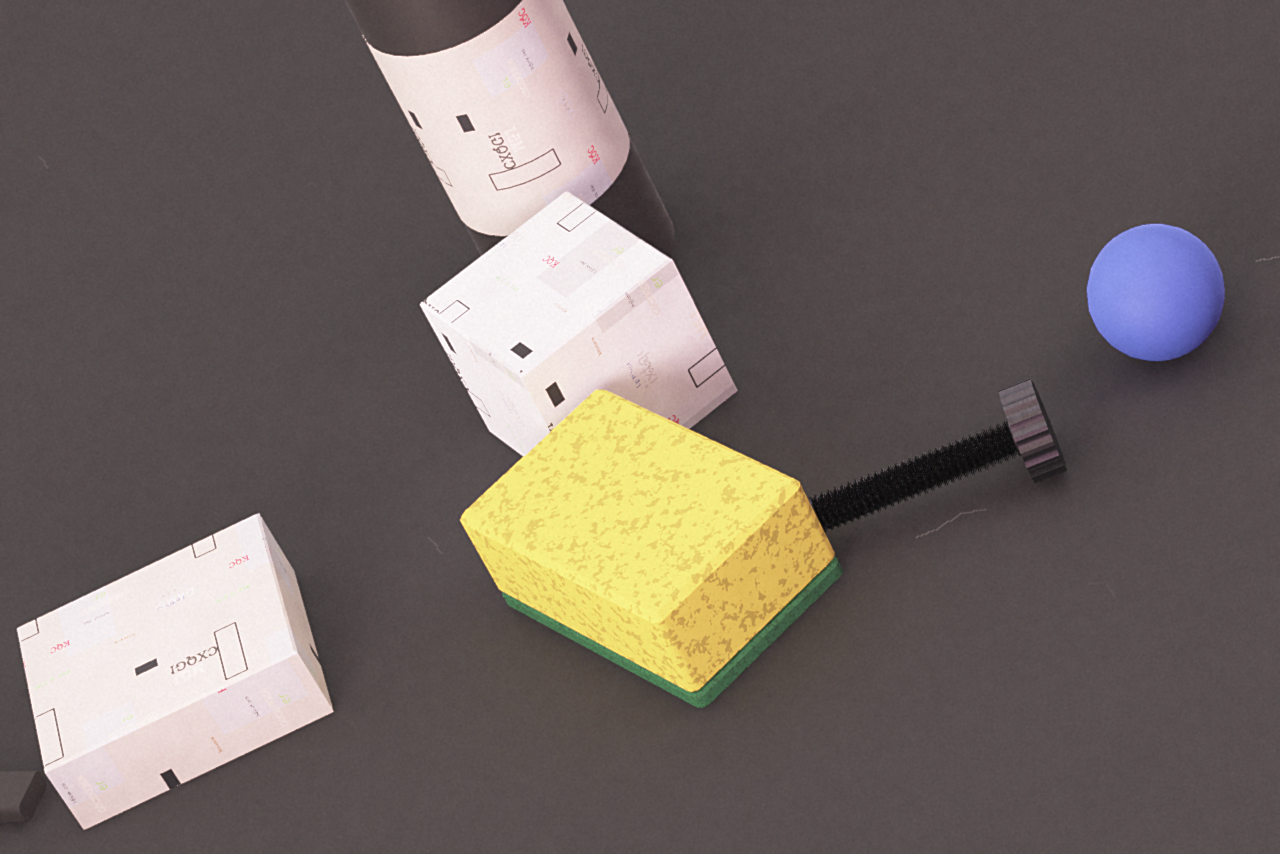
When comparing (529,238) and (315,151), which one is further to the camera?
(315,151)

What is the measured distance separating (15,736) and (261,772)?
0.325 feet

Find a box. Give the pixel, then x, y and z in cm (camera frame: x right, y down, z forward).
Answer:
(575, 327), at (-1.9, -3.0, 132.5)

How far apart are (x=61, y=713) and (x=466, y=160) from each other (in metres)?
0.212

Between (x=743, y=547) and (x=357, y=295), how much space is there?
10.44 inches

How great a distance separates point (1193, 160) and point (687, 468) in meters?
0.198

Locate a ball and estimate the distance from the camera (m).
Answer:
[1155, 292], 1.276 m

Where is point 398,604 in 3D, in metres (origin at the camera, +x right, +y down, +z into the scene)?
(-0.074, 0.054, 1.355)

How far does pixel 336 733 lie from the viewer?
1.322 metres

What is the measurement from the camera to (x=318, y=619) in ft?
4.476

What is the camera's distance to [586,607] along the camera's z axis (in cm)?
128.1

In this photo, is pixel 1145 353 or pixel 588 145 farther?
pixel 588 145

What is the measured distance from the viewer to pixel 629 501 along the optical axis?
1.287 m

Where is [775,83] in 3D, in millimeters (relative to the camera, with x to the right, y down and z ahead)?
(45, -114, 1477)

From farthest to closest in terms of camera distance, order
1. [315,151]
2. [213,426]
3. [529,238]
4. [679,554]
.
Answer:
[315,151] → [213,426] → [529,238] → [679,554]

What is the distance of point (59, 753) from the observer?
4.330 feet

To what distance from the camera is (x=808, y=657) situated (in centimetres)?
126.9

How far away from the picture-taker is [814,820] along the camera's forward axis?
1220 millimetres

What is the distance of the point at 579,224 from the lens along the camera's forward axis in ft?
4.469
